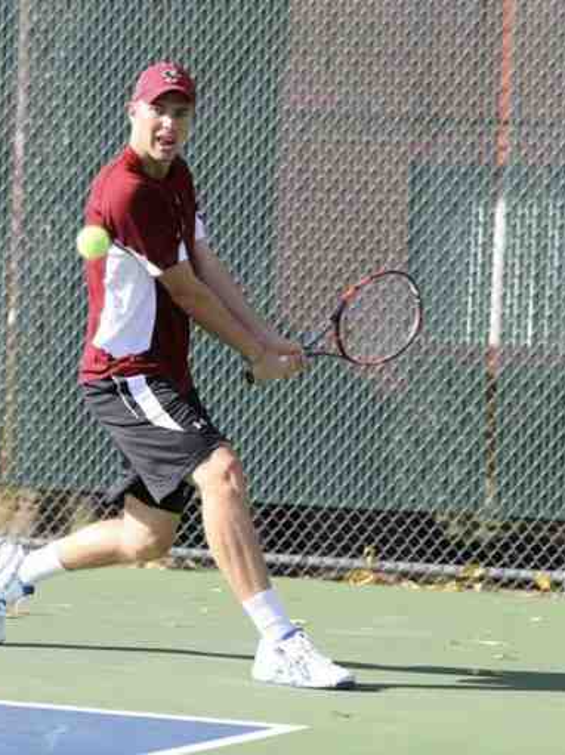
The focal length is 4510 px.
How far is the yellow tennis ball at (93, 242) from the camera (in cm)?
1394.5
